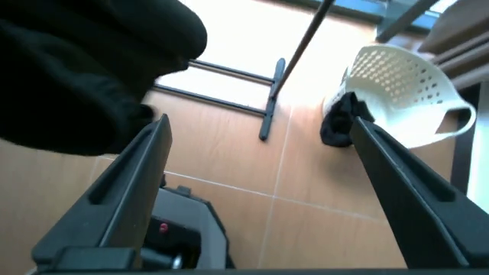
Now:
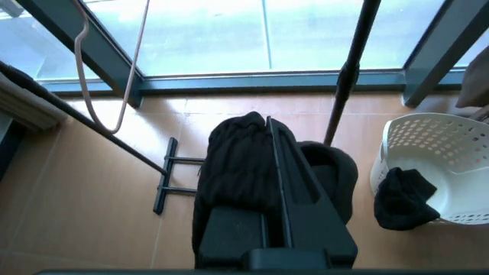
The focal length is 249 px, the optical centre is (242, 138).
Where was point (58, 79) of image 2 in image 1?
out of view
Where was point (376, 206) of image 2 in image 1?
[323, 125]
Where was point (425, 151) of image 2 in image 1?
[377, 86]
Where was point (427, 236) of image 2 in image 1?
[355, 157]
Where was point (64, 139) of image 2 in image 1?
out of view
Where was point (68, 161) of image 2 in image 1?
out of view
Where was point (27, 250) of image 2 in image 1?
out of view
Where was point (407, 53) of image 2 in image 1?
out of view
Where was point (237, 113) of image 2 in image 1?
[208, 8]
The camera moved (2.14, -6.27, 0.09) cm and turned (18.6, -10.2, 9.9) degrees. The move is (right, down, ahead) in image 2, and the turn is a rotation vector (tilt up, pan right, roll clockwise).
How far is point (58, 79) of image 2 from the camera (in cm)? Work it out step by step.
Match in image 1: out of view, so can't triangulate
Depth: about 168.0 cm
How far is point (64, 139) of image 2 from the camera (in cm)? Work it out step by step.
Match in image 1: out of view, so can't triangulate
Depth: about 152.8 cm
